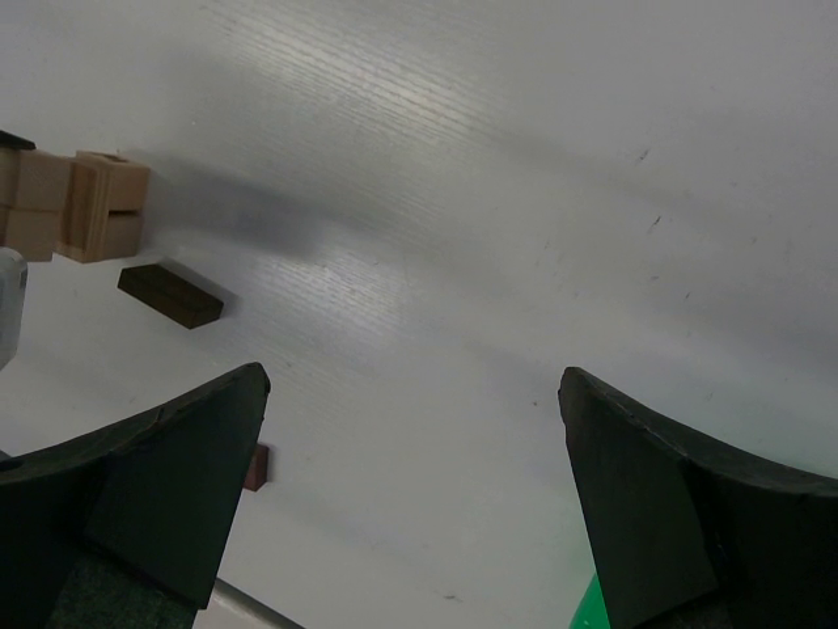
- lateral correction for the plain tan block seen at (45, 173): left
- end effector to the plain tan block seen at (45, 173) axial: 0.149 meters
